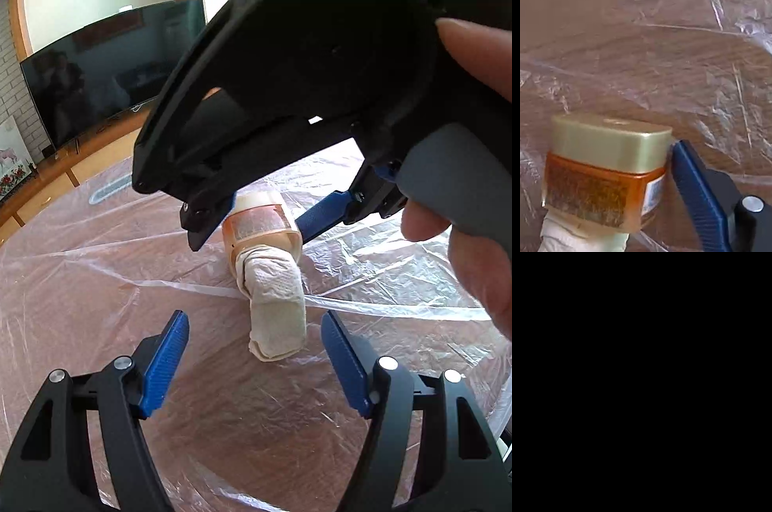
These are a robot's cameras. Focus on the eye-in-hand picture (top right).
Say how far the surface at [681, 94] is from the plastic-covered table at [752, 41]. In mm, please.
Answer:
40 millimeters.
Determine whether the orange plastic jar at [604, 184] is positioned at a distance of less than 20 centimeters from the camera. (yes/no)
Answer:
Yes.
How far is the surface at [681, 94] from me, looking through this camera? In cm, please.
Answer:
13.0 centimeters.
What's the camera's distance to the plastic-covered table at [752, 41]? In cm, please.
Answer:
11.9 centimeters.
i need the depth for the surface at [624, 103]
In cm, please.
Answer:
13.8 centimeters.
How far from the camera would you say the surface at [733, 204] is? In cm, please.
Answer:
8.4 centimeters.
